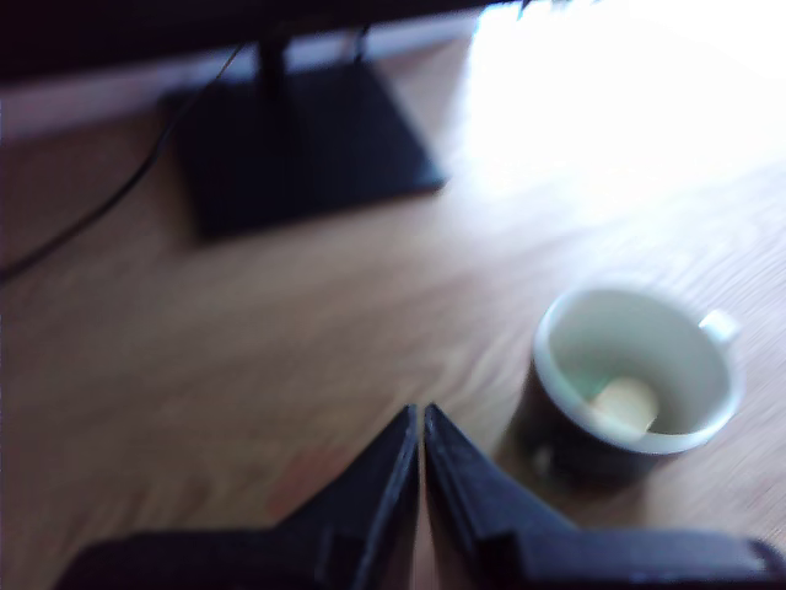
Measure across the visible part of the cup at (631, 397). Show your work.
Physical size ≈ 9.0 cm
Endpoints: (612, 484), (654, 295)
Apparent size = √((654 − 612)² + (484 − 295)²) = 194 px
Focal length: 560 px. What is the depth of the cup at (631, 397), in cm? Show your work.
Depth = focal length × physical size / apparent size = 560 × 9.0 / 194 = 26.0 cm
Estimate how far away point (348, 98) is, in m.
0.466
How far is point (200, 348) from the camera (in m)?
0.316
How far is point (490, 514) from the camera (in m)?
0.082
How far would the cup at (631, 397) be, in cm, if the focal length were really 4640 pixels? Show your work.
Depth = focal length × physical size / apparent size = 4640 × 9.0 / 194 = 215.3 cm
